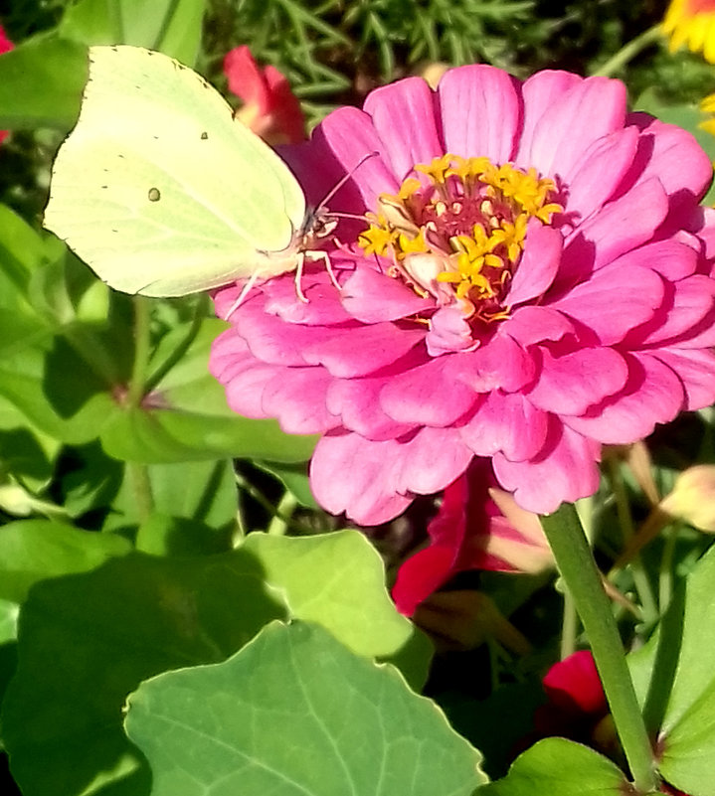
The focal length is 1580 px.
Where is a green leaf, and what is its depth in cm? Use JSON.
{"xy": [197, 417], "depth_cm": 21.7}
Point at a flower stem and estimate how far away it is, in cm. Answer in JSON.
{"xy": [601, 638], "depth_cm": 15.8}
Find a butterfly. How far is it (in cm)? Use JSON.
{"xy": [173, 184], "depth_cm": 19.2}
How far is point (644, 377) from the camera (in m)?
0.148
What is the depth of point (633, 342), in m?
0.151
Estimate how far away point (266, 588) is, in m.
0.196
